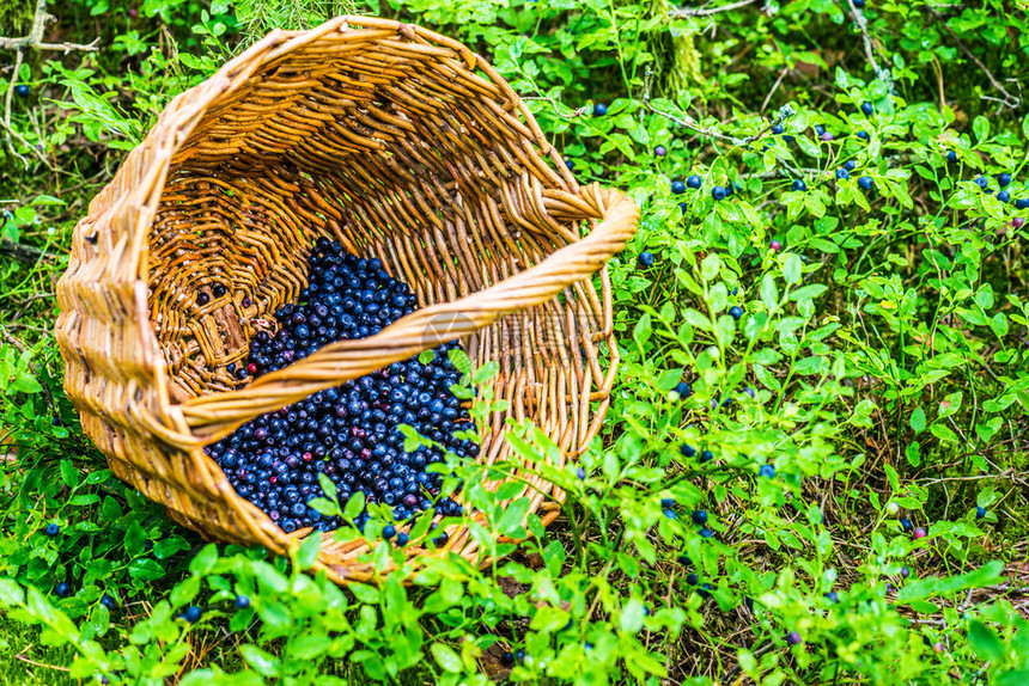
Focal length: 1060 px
Q: which is nearer, the basket handle at (427, 320) or the pile of blueberries at (346, 409)
A: basket handle
Q: What's the range from the camera to the surface at (420, 330)? Use metres.
A: 0.49
Q: distance camera the surface at (375, 423)
Use metres.
A: 0.65
